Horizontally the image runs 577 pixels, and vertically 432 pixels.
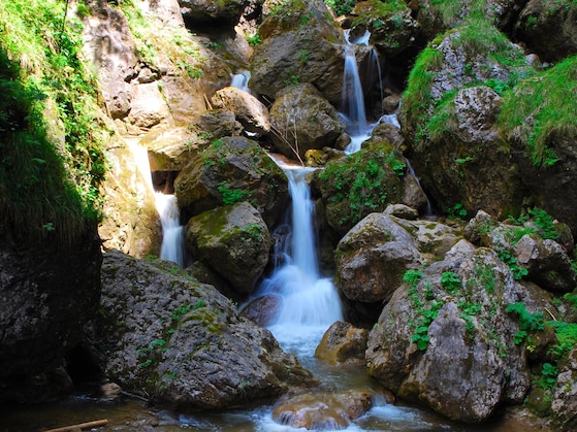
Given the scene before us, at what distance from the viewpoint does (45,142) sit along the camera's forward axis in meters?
4.88

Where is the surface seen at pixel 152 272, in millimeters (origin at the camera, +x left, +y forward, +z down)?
(1806, 6265, 753)

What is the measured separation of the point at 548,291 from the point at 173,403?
5.59m

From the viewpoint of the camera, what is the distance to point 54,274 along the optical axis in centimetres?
471

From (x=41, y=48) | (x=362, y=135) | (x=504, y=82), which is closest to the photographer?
(x=41, y=48)

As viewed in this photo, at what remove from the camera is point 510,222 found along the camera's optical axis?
8.13m

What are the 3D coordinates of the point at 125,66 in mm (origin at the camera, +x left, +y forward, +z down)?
(4051, 11747, -3719)

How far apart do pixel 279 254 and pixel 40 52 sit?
5574 millimetres

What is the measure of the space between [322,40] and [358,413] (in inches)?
447

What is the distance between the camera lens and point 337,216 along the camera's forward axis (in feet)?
31.9

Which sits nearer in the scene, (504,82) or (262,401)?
(262,401)

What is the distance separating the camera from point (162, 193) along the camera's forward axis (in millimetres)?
10189

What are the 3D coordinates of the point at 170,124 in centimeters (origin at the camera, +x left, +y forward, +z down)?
(301, 1209, -235)

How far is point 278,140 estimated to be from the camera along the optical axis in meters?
12.6

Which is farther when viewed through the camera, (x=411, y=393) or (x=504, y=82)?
(x=504, y=82)

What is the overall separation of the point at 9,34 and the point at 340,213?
634 centimetres

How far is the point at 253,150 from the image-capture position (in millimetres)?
9965

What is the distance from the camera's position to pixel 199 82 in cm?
1357

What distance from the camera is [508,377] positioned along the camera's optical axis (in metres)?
5.32

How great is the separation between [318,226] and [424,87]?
12.6ft

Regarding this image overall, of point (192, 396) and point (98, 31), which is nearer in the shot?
point (192, 396)

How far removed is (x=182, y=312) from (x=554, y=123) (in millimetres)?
6695

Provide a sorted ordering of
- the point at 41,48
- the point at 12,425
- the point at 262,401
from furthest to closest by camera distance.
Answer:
the point at 41,48, the point at 262,401, the point at 12,425
